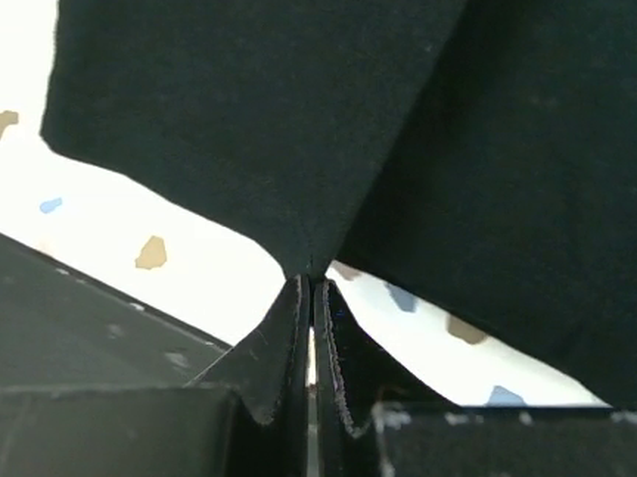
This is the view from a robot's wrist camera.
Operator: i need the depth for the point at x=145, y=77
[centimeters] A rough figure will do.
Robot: 17 cm
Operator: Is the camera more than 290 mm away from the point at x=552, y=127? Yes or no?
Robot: no
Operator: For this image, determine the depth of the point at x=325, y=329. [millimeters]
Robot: 111 mm
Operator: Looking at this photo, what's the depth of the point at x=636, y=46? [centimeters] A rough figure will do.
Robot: 12 cm
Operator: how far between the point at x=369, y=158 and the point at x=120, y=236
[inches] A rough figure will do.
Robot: 4 in
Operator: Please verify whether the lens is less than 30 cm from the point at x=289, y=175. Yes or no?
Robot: yes
